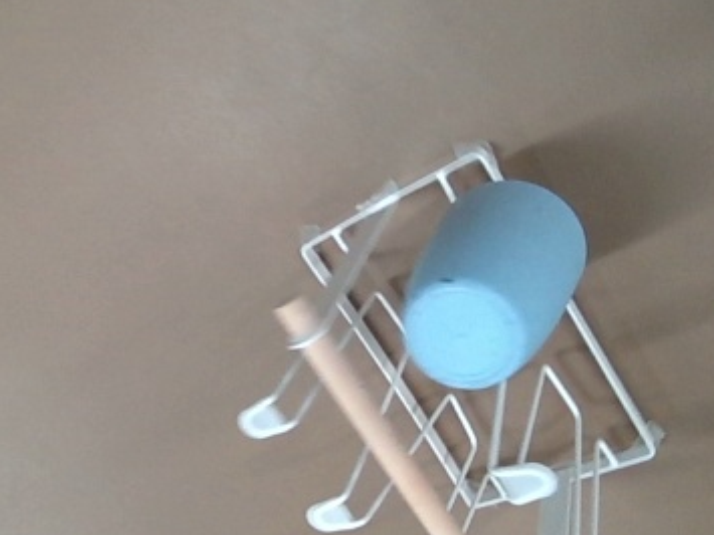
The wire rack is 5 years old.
<question>Out of point <214, 242> and point <497, 322>, which is closer in?</question>
<answer>point <497, 322></answer>
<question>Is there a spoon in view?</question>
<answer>No, there isn't.</answer>
<question>Which sits closer to the camera, the wooden rod seen at <405, 479> or point <495, 103>, in this frame?</question>
<answer>wooden rod seen at <405, 479></answer>
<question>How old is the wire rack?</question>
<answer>The wire rack is 5 years old.</answer>
<question>Estimate the real-world distance between point <497, 322> and the wooden rod seen at <405, 479>. (Unit: centimeters) Just the number.</question>
<answer>8.7</answer>
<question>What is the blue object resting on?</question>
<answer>A white wire rack.</answer>
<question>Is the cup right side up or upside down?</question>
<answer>The cup is upside down.</answer>
